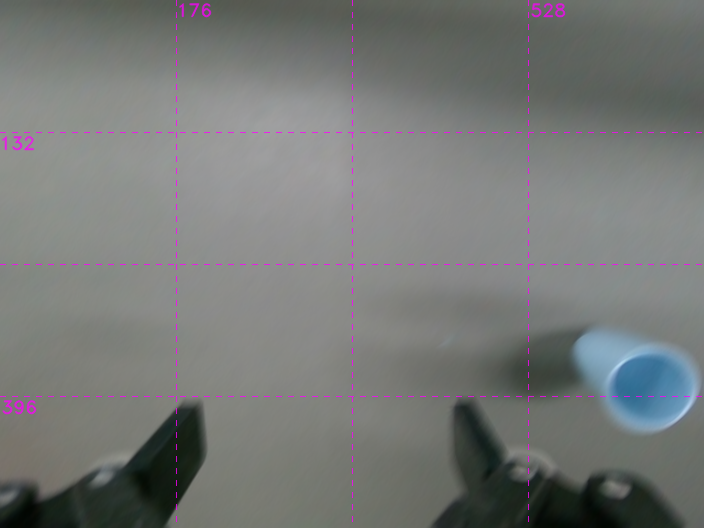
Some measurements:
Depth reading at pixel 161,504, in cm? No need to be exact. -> 12
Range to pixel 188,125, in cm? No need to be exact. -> 49
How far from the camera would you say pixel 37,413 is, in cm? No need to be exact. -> 56
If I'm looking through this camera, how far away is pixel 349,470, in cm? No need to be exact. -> 54
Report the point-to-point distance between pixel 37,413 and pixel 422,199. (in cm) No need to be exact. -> 57
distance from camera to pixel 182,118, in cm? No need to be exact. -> 49
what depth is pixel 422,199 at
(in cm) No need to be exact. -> 48
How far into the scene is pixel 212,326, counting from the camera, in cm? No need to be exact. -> 52
